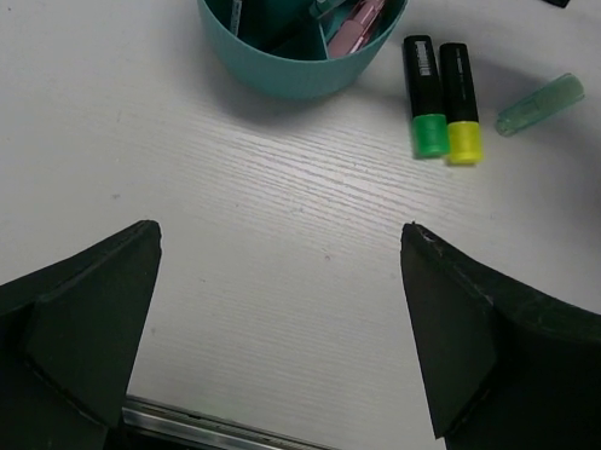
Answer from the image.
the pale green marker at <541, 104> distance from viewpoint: 400 millimeters.
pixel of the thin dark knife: Not visible.
